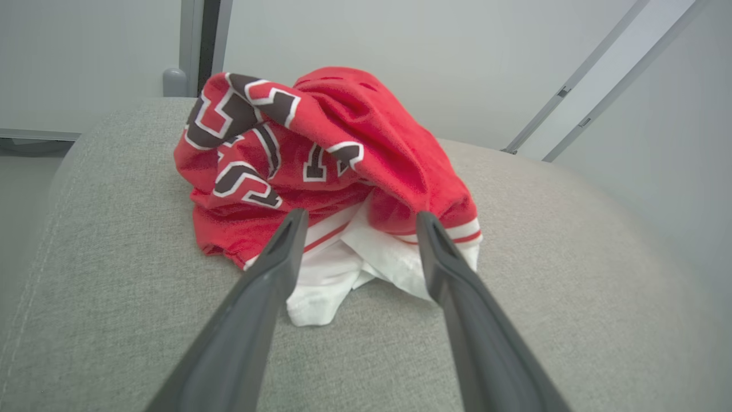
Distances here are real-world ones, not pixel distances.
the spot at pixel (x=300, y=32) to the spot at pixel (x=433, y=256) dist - 592 millimetres
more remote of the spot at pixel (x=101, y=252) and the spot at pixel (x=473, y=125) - The spot at pixel (x=473, y=125)
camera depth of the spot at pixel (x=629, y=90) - 778 millimetres
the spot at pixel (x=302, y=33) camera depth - 540 millimetres
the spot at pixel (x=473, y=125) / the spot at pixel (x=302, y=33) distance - 656 millimetres
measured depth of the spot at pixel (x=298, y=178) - 150 millimetres
